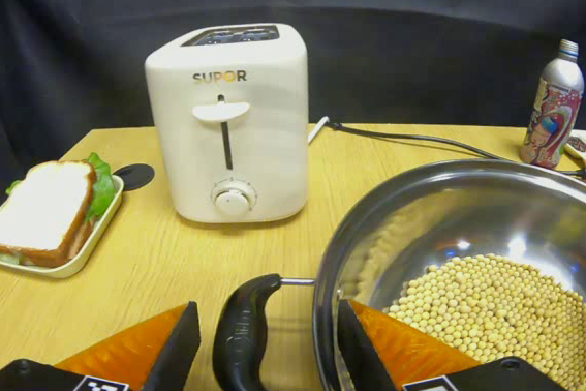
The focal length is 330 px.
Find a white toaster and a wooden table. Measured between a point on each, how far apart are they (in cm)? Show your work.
White toaster: at (229, 118), depth ≈ 20.4 cm
Wooden table: at (155, 258), depth ≈ 23.3 cm
Difference in the image plane ≈ 13.0 cm
Depth difference = 23.3 − 20.4 = 2.9 cm
Straight-line distance = √(difference in the image plane² + depth difference²) = √(13.0² + 2.9²) = 13.3 cm
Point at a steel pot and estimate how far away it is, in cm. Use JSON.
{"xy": [496, 206], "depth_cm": 20.7}
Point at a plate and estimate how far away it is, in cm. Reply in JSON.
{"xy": [62, 270], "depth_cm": 19.6}
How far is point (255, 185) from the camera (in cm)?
24.3
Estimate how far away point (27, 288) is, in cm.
19.0
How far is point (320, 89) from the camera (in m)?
0.52
